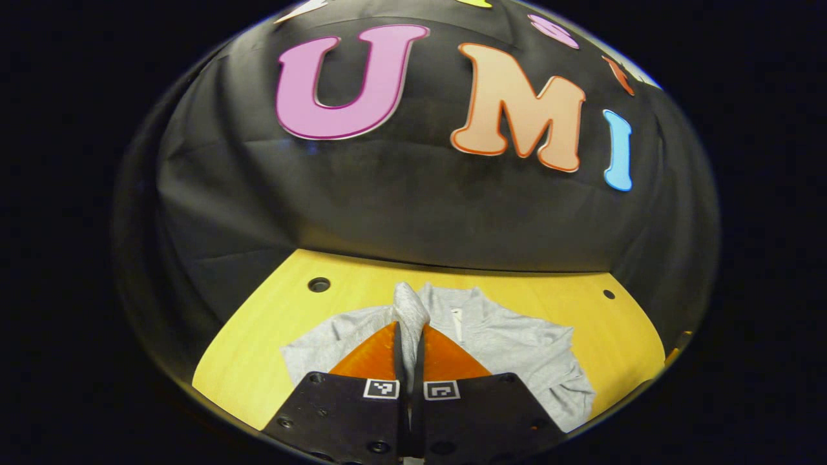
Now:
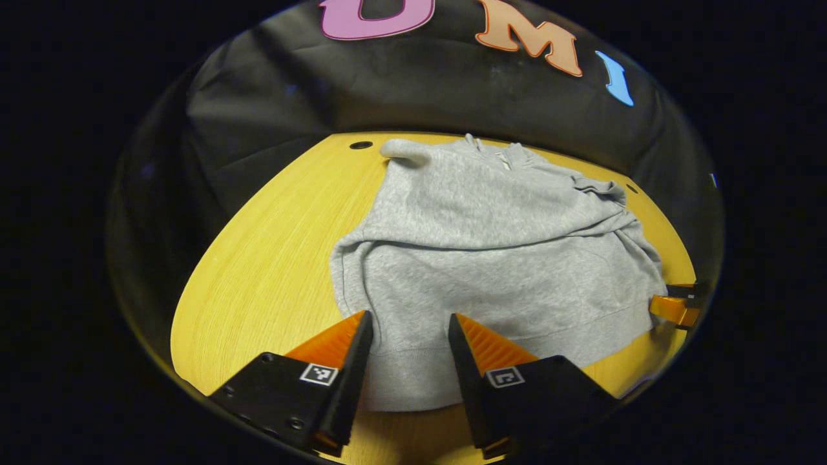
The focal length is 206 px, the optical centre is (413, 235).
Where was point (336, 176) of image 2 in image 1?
[289, 336]
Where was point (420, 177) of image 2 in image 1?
hidden
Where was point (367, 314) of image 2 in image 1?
out of view
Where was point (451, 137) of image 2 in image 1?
[412, 276]
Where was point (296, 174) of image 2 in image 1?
[256, 317]
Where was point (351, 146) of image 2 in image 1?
[310, 284]
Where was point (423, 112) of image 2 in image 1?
[384, 243]
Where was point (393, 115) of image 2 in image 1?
[353, 243]
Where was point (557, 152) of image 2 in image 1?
[530, 273]
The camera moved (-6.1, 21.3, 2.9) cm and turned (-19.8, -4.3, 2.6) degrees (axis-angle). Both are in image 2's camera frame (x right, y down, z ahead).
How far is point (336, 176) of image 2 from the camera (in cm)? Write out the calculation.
Same point in image 1: (289, 336)
Lens distortion: too large to triangulate
Depth ~ 31.4 cm
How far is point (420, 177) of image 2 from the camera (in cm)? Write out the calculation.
Same point in image 1: hidden, so can't triangulate
Depth ~ 22.3 cm
